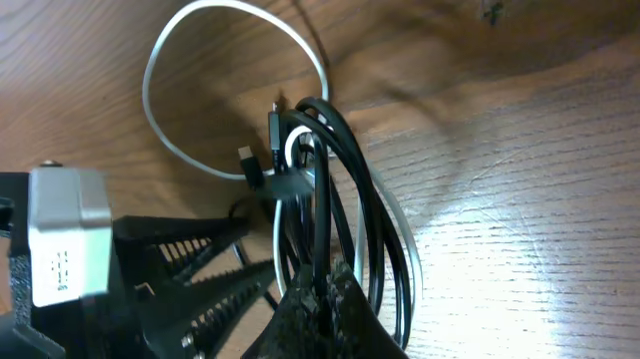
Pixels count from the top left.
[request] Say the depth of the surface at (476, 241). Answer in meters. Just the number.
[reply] 0.154
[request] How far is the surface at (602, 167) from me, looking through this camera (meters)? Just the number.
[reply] 0.122
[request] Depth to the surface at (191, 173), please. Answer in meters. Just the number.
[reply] 0.251
